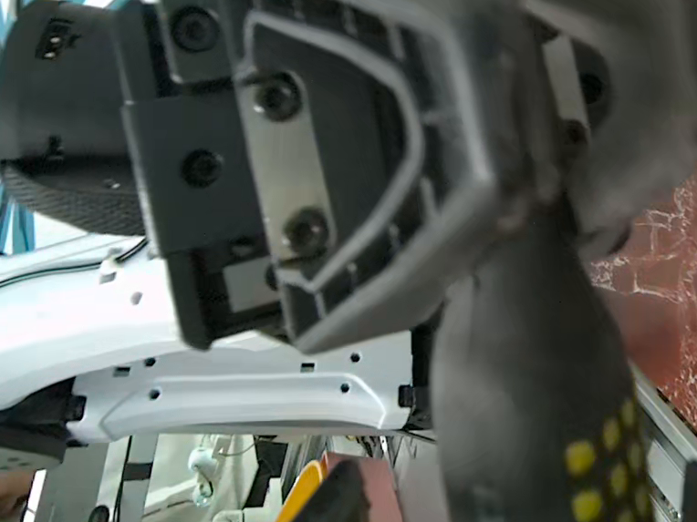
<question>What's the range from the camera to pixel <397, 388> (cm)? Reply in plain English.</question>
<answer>The camera is separated from pixel <397, 388> by 41.4 centimetres.</answer>
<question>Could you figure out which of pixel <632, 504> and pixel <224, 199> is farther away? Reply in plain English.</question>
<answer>Looking at pixel <632, 504> and pixel <224, 199>, the one further back is pixel <224, 199>.</answer>
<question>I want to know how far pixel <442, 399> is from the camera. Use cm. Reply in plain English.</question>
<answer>The estimated depth of pixel <442, 399> from the camera is 7.6 centimetres.</answer>
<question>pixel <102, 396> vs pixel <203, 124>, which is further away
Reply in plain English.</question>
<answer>Looking at pixel <102, 396> and pixel <203, 124>, the one further back is pixel <102, 396>.</answer>
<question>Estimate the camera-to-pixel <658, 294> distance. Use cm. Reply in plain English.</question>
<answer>Pixel <658, 294> sits 40.7 centimetres from the camera.</answer>
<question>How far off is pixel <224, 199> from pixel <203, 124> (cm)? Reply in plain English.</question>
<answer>Between pixel <203, 124> and pixel <224, 199>, the distance is 1.4 centimetres.</answer>
